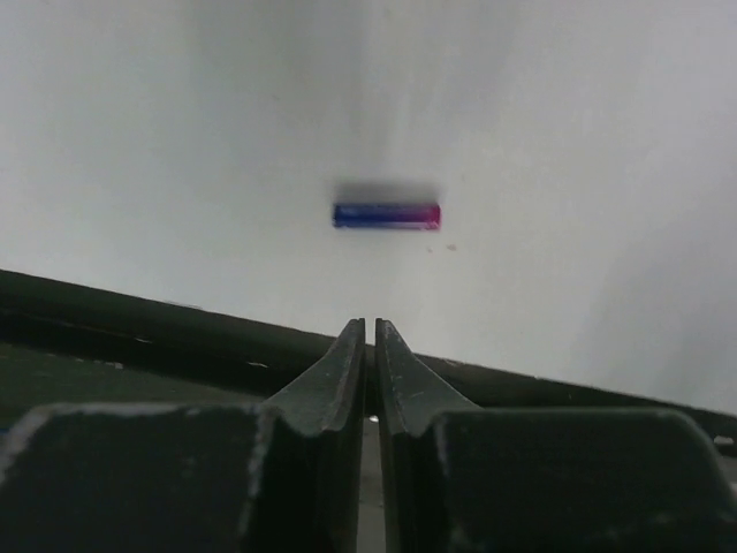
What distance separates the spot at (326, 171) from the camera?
Somewhere near 180 millimetres.

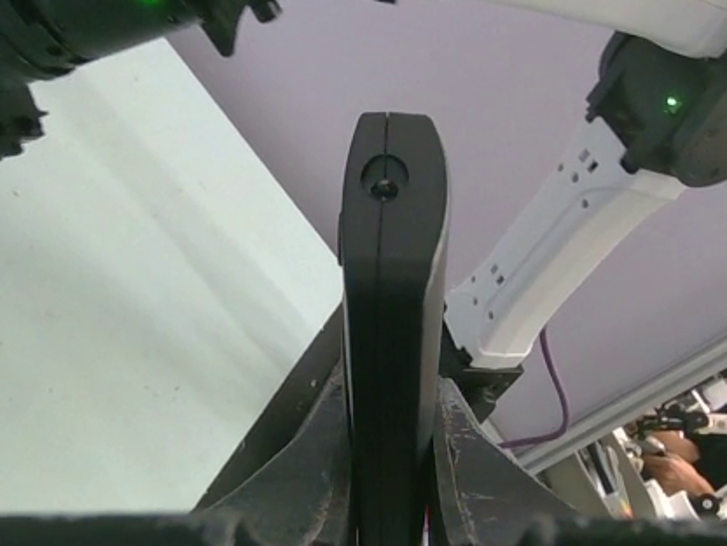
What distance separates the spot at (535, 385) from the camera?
Somewhere near 871 millimetres.

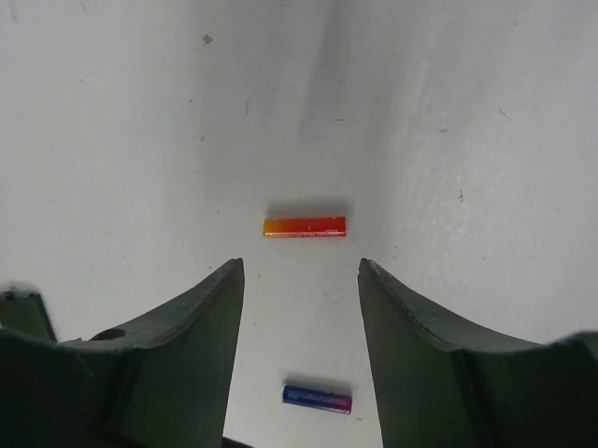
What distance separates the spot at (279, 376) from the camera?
Somewhere near 232 millimetres.

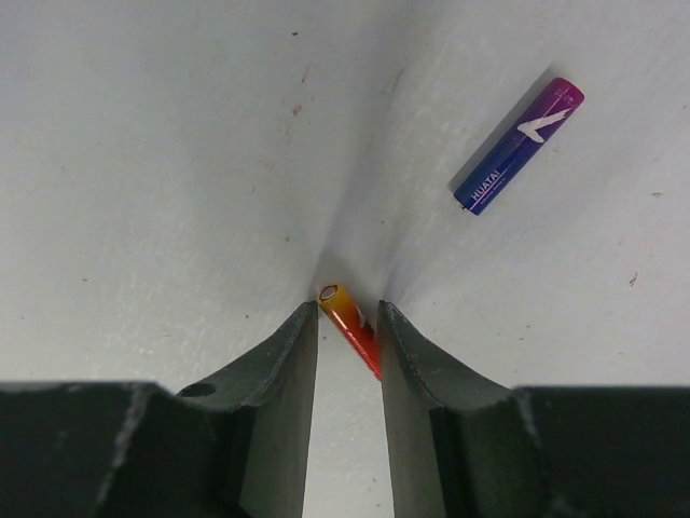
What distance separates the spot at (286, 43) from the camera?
Somewhere near 110 millimetres.

